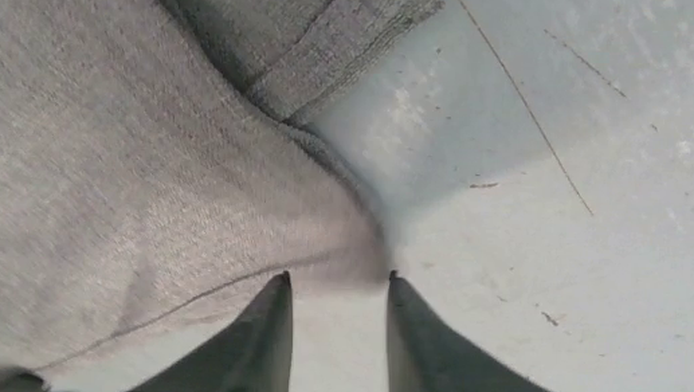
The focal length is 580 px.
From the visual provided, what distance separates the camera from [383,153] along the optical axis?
0.142 metres

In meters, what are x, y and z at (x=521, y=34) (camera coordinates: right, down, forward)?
(0.034, -0.031, 0.113)

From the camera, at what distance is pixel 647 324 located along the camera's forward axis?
0.165 metres

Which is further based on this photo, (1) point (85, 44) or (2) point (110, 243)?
(2) point (110, 243)

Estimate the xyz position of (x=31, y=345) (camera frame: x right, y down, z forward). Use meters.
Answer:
(-0.145, 0.069, 0.262)

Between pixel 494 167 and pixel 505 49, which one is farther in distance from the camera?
pixel 494 167

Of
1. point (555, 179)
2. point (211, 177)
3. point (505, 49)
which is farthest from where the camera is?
point (211, 177)

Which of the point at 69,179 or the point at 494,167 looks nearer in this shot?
the point at 494,167

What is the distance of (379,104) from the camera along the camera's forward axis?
13.2cm

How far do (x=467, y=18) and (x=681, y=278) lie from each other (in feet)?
0.301

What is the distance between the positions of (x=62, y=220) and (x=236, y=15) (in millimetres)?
110

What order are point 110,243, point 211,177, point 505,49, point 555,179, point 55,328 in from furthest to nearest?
point 55,328
point 110,243
point 211,177
point 555,179
point 505,49

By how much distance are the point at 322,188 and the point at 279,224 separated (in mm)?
23

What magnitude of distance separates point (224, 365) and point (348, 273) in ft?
0.304

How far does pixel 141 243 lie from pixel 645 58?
5.96 inches

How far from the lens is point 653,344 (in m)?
0.171

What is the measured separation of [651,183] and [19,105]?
0.160 m

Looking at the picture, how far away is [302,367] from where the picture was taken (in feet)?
0.763

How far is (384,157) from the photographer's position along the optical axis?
0.143m

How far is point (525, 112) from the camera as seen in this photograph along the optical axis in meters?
0.125

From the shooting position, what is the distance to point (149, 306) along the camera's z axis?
215mm

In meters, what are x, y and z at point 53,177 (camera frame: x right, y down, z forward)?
(-0.089, -0.005, 0.175)

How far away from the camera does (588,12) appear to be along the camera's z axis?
4.21 inches
